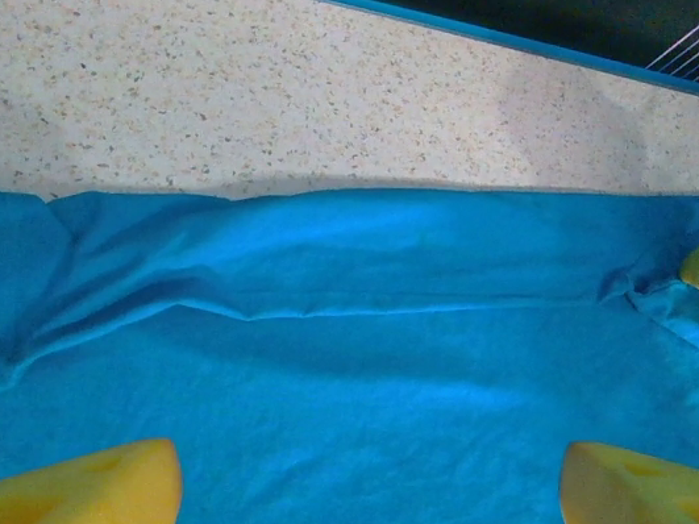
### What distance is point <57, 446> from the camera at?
Estimated at 0.215 meters.

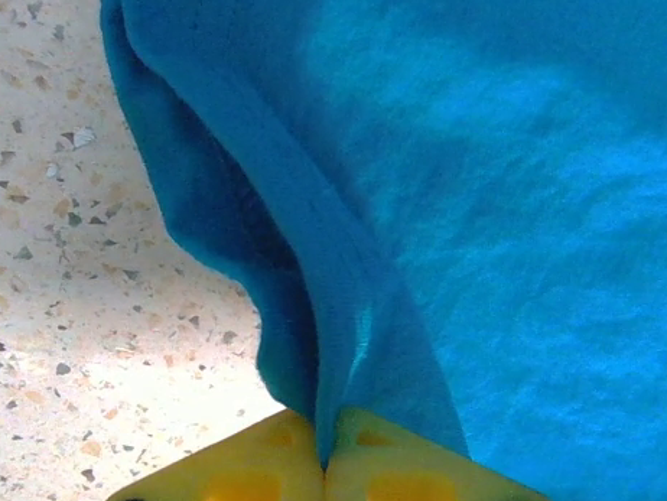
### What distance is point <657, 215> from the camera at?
Estimated at 0.134 meters.

